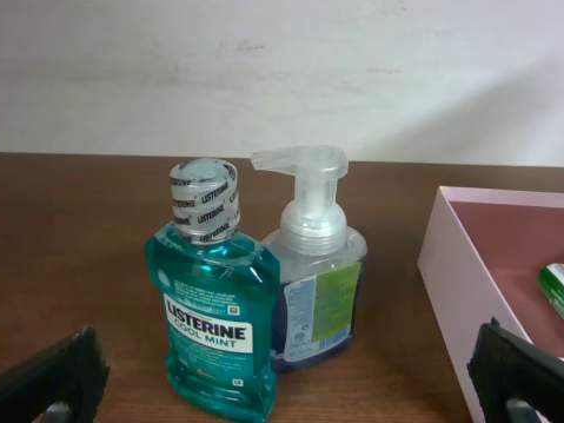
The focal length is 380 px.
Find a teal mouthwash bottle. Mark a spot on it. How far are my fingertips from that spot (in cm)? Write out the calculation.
Where the fingertips would meet: at (288, 347), depth ~ 9.5 cm
Teal mouthwash bottle: at (213, 268), depth ~ 18.6 cm
Forward = object depth - fingertip depth = 18.6 - 9.5 = 9.1 cm
Right of the fingertips ~ -3.7 cm
Down from the fingertips ~ -0.6 cm
Total distance = sqrt(forward**2 + right**2 + down**2) = sqrt(9.1**2 + (-3.7)**2 + (-0.6)**2) = 9.8 cm
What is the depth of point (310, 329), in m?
0.263
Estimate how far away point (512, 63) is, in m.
0.557
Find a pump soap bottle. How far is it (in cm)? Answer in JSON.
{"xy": [318, 248], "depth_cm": 23.1}
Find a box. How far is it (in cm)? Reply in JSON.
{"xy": [501, 232], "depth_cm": 36.7}
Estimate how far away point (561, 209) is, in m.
0.348
